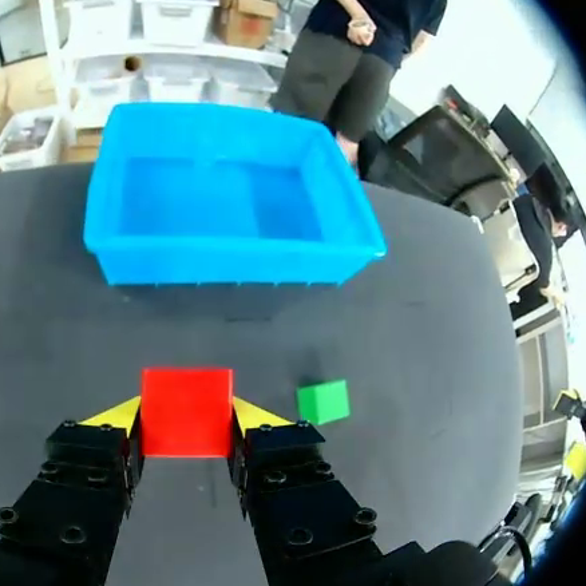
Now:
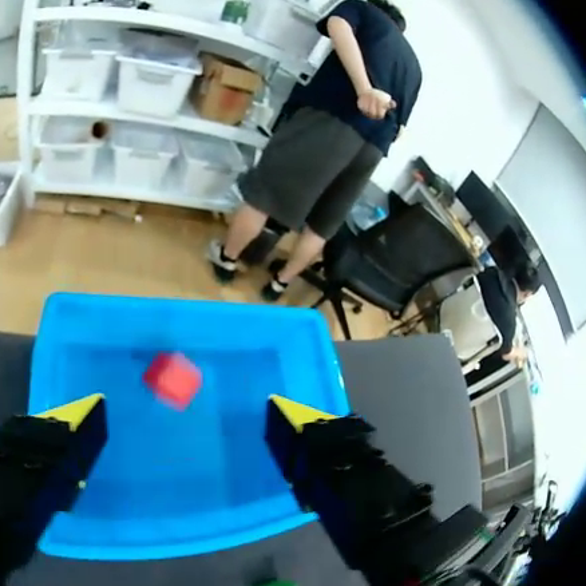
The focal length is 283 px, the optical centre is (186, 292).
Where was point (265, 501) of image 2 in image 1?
[305, 282]
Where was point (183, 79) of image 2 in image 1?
[203, 11]
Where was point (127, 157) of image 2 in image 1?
[161, 85]
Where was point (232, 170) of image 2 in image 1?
[263, 91]
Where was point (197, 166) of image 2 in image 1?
[229, 88]
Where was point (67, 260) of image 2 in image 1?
hidden
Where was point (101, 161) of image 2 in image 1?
[136, 92]
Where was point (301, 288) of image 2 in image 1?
hidden
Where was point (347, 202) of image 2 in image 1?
[373, 110]
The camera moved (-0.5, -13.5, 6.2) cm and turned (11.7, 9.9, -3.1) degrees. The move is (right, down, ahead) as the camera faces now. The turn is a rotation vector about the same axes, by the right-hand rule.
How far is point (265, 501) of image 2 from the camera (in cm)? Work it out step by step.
In image 1: (305, 282)
Lens distortion: too large to triangulate
Depth ≈ 18.8 cm
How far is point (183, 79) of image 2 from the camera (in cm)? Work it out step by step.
In image 1: (203, 11)
Lens distortion: too large to triangulate
Depth ≈ 76.4 cm
